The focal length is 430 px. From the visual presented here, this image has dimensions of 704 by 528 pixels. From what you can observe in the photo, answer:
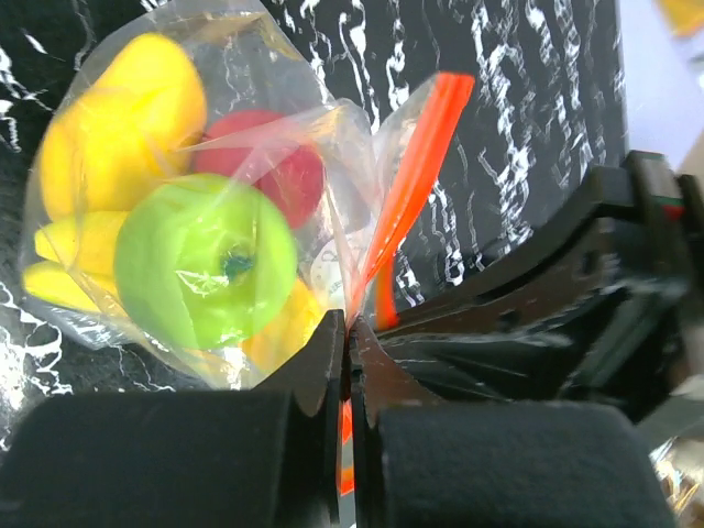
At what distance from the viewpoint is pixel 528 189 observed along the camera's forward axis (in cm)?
50.2

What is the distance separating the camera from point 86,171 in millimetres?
202

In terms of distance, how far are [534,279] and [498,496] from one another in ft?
0.376

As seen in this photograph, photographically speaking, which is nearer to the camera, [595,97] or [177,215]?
[177,215]

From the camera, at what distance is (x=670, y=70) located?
1.927ft

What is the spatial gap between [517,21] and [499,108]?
9.3 centimetres

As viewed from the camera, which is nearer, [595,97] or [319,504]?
[319,504]

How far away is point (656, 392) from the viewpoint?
11.1 cm

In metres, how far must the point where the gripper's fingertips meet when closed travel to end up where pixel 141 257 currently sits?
0.090

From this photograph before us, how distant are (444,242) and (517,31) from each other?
0.792ft

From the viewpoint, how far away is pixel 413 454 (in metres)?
0.032

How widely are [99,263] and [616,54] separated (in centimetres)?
66.2

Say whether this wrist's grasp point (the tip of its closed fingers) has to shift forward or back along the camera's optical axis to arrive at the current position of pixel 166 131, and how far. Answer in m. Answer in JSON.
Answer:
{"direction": "forward", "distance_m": 0.057}

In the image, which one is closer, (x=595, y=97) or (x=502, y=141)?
(x=502, y=141)

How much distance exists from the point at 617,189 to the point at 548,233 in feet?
0.078

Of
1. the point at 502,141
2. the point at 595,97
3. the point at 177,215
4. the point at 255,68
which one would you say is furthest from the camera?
the point at 595,97

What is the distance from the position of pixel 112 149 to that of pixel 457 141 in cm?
32.2

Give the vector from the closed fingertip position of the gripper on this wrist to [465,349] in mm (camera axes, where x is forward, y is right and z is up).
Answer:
(14, 45, -12)

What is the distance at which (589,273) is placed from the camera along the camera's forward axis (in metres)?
0.109

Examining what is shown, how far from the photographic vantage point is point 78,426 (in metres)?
0.033

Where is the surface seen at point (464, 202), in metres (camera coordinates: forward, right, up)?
(0.446, 0.115, 0.068)

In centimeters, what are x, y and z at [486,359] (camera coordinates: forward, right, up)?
(16.4, 5.1, -3.5)

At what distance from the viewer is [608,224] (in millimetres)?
111

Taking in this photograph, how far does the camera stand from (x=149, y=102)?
0.203m

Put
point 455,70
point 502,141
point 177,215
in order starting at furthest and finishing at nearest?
point 502,141, point 455,70, point 177,215

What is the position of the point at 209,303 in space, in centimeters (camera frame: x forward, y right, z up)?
(17.2, -5.8, -1.4)

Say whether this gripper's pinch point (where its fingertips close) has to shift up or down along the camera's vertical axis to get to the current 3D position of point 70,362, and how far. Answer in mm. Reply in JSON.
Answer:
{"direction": "down", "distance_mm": 40}
